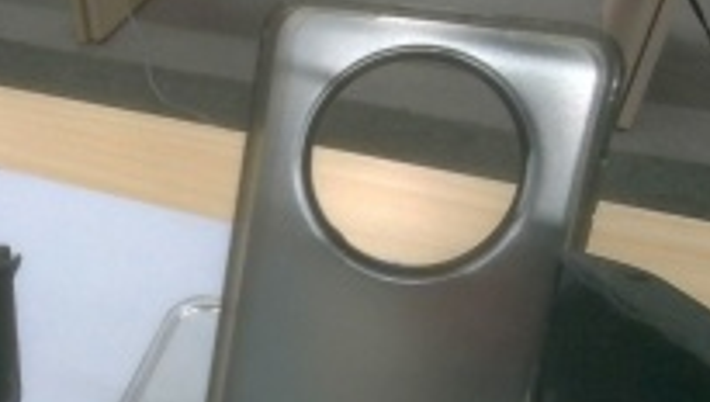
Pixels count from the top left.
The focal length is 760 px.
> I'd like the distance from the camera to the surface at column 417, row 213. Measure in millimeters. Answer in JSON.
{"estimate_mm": 362}
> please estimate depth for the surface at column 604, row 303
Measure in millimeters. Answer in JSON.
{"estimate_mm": 96}
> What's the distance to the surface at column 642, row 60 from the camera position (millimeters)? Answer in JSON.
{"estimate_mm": 1617}
